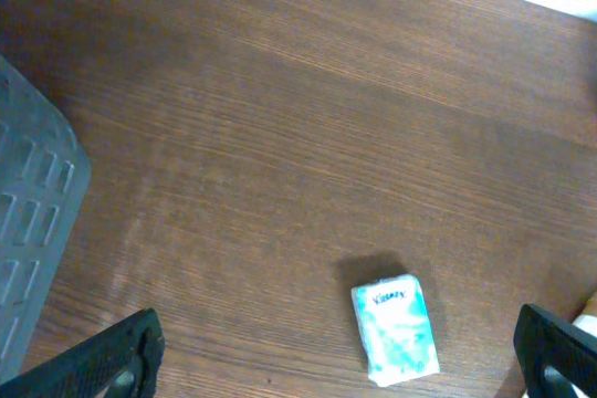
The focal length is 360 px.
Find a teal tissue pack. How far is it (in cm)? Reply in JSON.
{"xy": [388, 300], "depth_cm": 27.9}
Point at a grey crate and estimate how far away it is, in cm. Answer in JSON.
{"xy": [37, 158], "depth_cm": 21.3}
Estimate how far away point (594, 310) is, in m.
0.311
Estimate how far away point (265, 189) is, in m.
0.313
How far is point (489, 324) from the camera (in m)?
0.314
